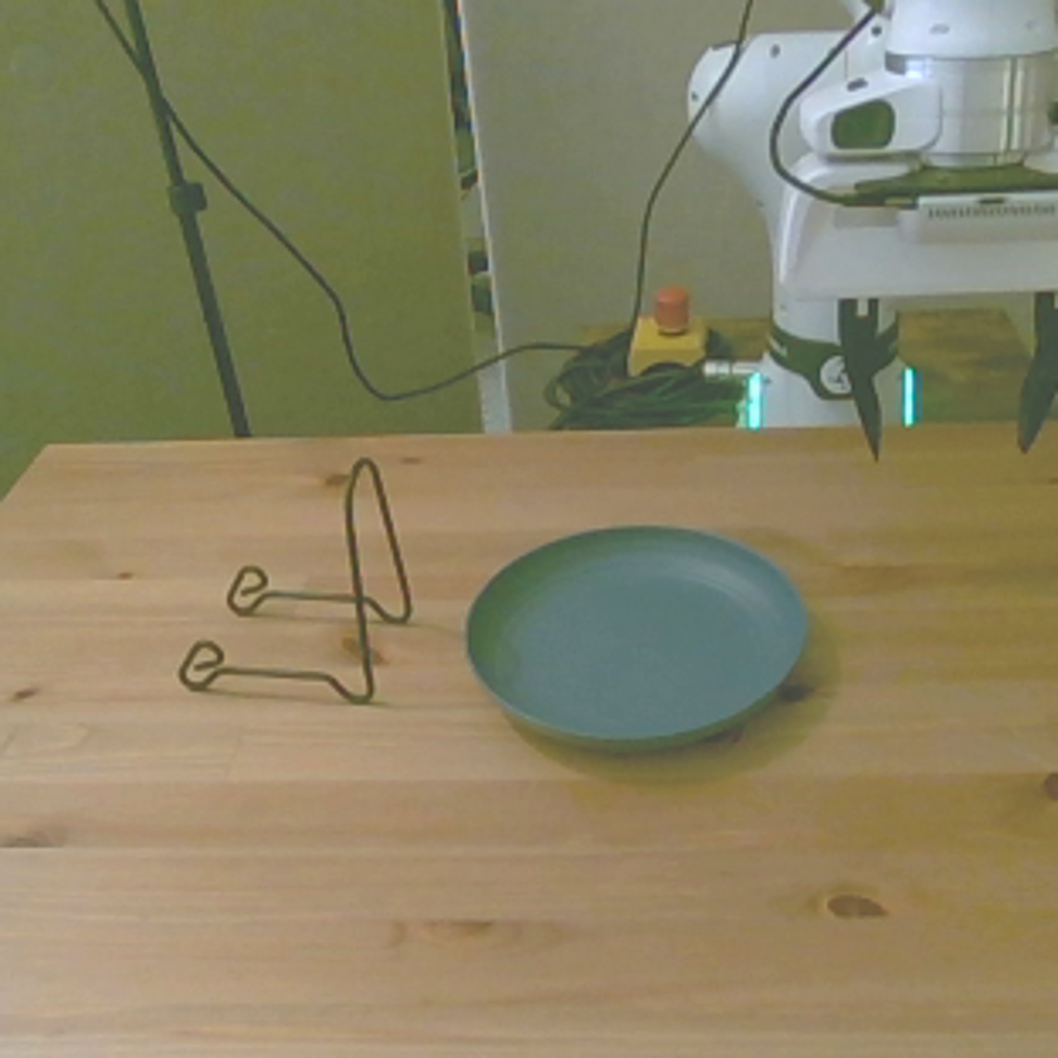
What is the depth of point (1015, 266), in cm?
70.8
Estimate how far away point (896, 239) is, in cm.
70.4
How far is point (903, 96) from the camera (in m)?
0.656
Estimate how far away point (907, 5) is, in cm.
65.3
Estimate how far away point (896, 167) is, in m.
0.677
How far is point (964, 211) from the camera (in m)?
0.699
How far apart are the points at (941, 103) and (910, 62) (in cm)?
2.6
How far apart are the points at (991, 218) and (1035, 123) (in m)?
0.056
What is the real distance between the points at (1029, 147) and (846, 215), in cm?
9.7
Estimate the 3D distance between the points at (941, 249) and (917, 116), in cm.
7.7
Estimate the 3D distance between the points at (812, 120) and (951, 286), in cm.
11.7
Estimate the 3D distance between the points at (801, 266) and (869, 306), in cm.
4.7
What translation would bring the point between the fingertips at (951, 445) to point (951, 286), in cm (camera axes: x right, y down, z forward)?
-1.4, -8.2, -6.0
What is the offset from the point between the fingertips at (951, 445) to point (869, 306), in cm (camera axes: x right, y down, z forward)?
-5.6, -7.3, -4.7
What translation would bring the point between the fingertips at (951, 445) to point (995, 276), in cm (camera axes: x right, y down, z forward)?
0.8, -8.6, -6.4
